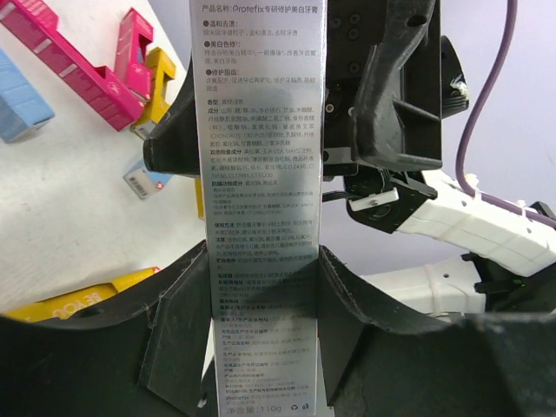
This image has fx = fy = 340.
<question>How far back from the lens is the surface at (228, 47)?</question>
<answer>about 11.1 centimeters</answer>
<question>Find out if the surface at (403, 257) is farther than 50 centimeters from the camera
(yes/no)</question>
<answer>yes</answer>
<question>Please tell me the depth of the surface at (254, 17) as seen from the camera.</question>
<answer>about 10.9 centimeters</answer>
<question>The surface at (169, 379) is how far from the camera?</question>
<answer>about 8.5 centimeters</answer>
